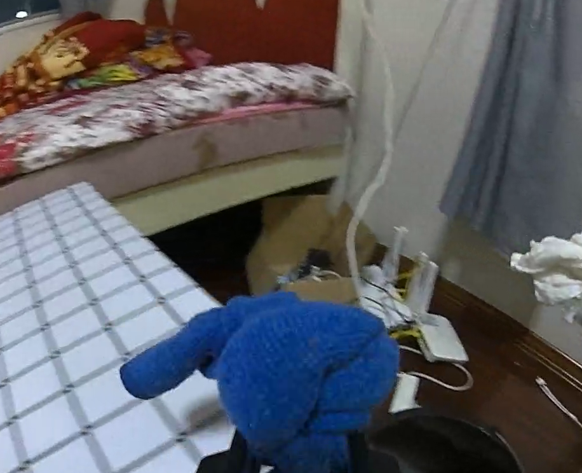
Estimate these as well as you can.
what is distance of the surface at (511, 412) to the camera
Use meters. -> The camera is 0.687 meters from the surface at (511, 412).
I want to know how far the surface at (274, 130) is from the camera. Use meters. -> I'd say 0.869 meters.
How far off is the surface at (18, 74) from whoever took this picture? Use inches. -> It's roughly 48.2 inches from the lens.
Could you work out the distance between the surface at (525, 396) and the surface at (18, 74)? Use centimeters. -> Around 203.8 centimeters, point to point.
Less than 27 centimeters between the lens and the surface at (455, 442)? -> no
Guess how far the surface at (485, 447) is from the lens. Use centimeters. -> 39.6 centimeters.
